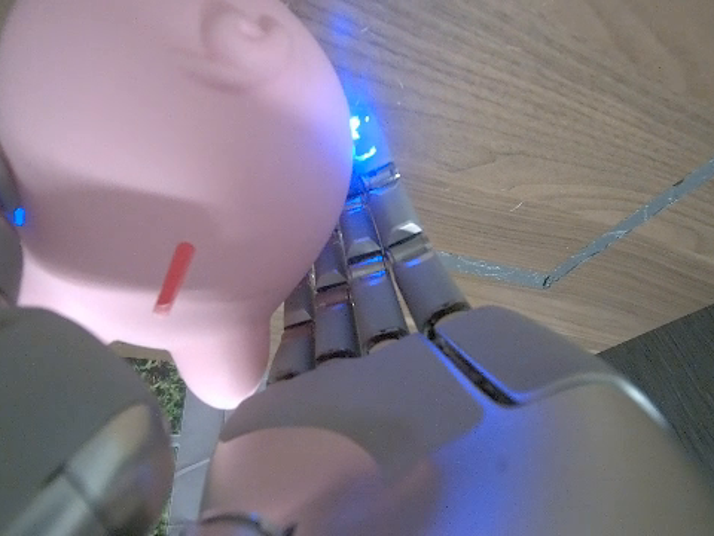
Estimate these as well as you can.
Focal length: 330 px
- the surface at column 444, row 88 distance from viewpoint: 15.7 cm
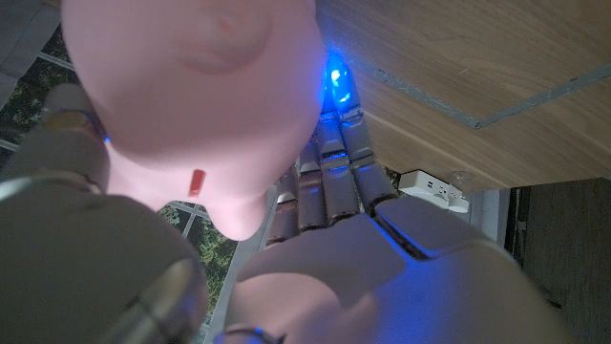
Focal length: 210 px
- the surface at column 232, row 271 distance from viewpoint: 47.4 cm
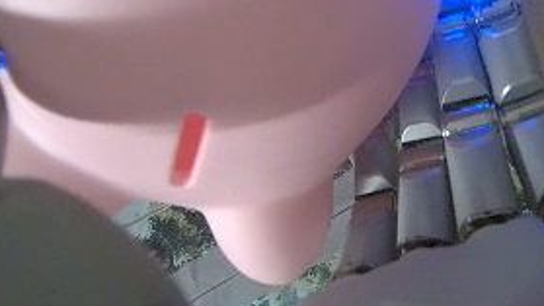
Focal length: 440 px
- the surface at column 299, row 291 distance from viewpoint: 56.4 cm
